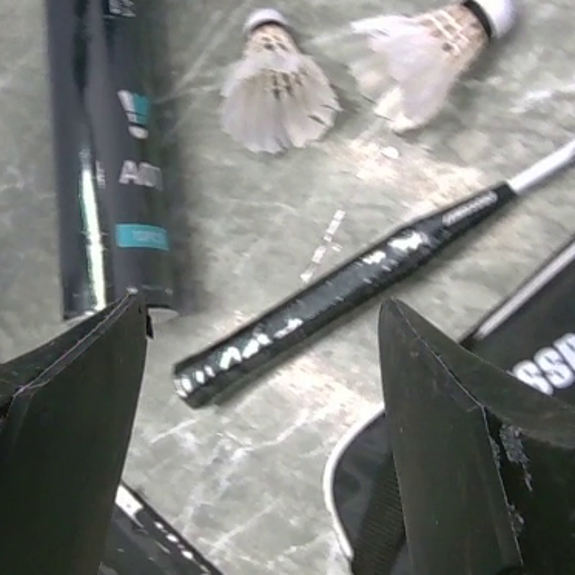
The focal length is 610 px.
Operator: Which way along the left-right axis of the frame is the hand from the black racket handle?
Robot: right
Operator: hey, in this photo is the dark tube on the left or right side of the black racket handle?
Robot: left
Operator: So if the arm pushes the gripper 24 cm forward, do the fingertips end up past the dark tube or not?
Robot: yes
